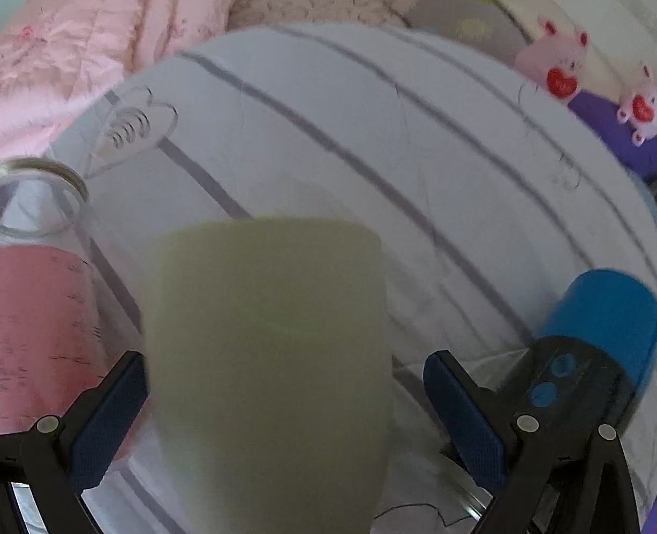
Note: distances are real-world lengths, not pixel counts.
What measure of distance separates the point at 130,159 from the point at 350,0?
1152mm

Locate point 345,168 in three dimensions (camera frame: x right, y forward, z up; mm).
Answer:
(9, 160, 49)

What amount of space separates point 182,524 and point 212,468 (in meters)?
0.085

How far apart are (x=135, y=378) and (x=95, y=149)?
15.1 cm

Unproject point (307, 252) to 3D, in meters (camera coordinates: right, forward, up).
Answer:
(-0.005, 0.074, 0.003)

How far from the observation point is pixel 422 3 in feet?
2.481

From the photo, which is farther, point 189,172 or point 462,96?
point 462,96

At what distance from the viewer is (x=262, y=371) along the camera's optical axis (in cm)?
6.8

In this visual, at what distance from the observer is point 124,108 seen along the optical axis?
6.51 inches

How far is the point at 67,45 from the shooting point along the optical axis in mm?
434

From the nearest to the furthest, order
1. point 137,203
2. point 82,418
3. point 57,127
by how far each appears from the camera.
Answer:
1. point 82,418
2. point 137,203
3. point 57,127

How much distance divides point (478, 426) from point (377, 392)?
3.0 centimetres

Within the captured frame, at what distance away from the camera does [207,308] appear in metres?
0.069

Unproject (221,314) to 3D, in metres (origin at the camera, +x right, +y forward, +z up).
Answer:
(-0.023, 0.068, -0.010)

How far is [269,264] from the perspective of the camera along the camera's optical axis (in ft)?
0.232

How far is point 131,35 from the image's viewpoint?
46.9 centimetres

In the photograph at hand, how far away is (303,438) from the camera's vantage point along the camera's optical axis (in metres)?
0.069

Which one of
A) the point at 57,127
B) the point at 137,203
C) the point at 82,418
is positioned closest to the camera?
the point at 82,418

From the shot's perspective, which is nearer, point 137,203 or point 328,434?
point 328,434

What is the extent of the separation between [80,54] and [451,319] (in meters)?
0.786

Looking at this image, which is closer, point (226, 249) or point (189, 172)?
point (226, 249)

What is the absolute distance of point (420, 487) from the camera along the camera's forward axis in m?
0.118

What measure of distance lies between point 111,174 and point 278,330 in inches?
5.97
